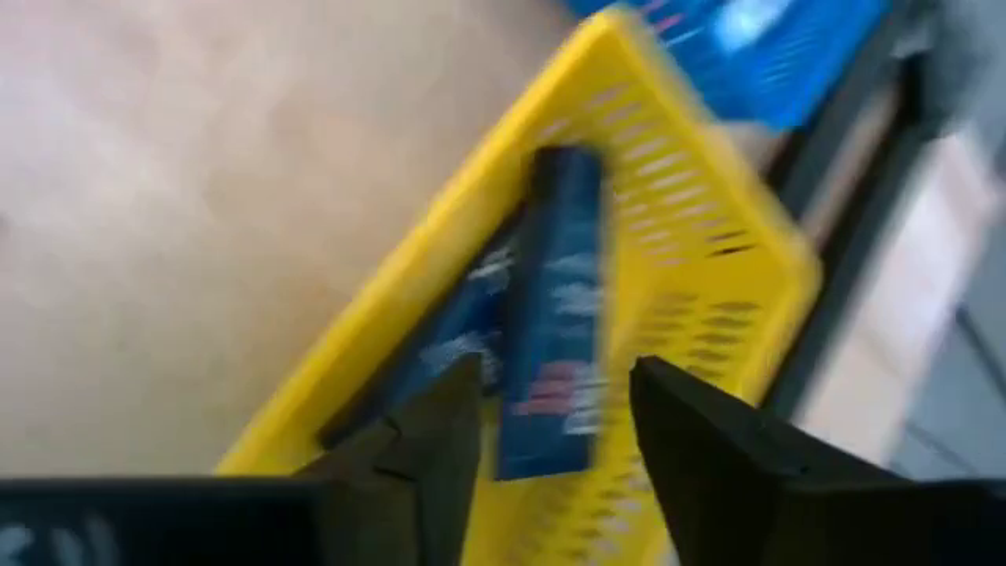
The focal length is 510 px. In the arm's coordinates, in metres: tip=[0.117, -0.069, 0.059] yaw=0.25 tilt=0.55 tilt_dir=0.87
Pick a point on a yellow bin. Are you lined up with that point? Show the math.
Yellow bin: at (690, 187)
Where the gripper would land: (441, 332)
Gap right in the picture ≈ 0.072 m
Gap up in the picture ≈ 0.048 m
Picture right, in the arm's axes = (cos(yaw), sin(yaw)) = (cos(0.25), sin(0.25)) = (0.969, 0.247)
Picture up, in the arm's axes = (-sin(yaw), cos(yaw)) = (-0.247, 0.969)
Move = gap right · picture right + gap up · picture up = 0.072 · (0.969, 0.247) + 0.048 · (-0.247, 0.969) = (0.058, 0.064) m
New position = tip + move = (0.117, -0.069) + (0.058, 0.064) = (0.175, -0.005) m
Length of the move = √(0.058² + 0.064²) = 0.086 m
Lined up (within 0.02 m)? 0.086 ≥ 0.02, so no
